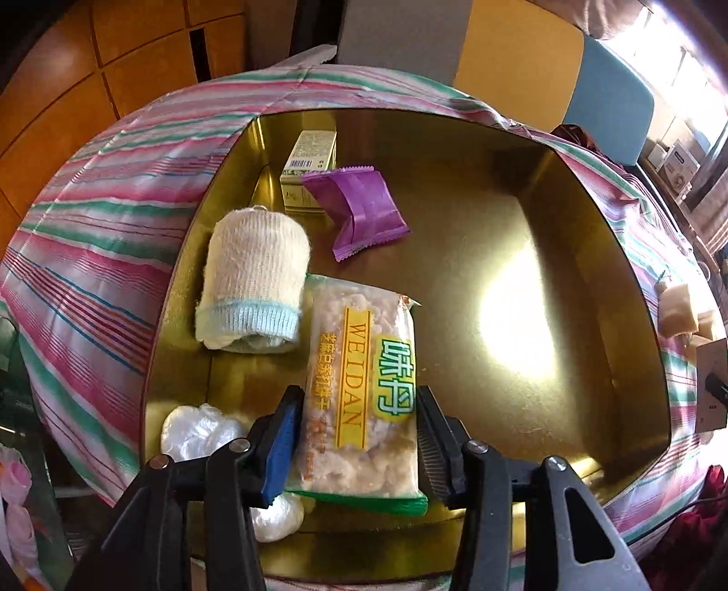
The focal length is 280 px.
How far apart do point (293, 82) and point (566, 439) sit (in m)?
0.517

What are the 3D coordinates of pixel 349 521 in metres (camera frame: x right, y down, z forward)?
(-0.006, 0.105, 0.100)

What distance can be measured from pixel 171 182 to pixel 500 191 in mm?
318

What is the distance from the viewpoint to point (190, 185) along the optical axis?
21.0 cm

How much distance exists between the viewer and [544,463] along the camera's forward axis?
5.9 cm

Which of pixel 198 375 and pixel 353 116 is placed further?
pixel 353 116

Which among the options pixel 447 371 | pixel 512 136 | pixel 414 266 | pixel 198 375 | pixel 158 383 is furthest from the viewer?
pixel 512 136

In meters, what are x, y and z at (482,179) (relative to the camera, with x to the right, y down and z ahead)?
(0.112, -0.112, 0.235)

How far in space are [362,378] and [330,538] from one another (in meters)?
0.083

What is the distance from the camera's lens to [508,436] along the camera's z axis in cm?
12.6

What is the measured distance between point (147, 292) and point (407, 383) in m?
0.179

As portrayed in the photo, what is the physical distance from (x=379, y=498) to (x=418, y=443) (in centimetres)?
2.6

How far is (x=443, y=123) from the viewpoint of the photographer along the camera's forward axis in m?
0.201

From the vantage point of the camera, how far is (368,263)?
17.4 centimetres

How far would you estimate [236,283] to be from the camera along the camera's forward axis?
110mm

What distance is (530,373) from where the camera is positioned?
0.146 meters

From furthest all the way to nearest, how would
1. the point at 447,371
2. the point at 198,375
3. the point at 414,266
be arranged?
the point at 414,266 → the point at 447,371 → the point at 198,375

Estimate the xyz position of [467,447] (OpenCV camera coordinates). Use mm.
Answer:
(31, 44, 69)

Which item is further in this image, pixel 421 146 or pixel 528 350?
pixel 421 146

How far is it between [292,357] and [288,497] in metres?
0.073

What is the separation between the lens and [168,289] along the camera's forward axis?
0.325ft

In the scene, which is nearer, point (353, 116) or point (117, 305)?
point (117, 305)

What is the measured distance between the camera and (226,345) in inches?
4.84
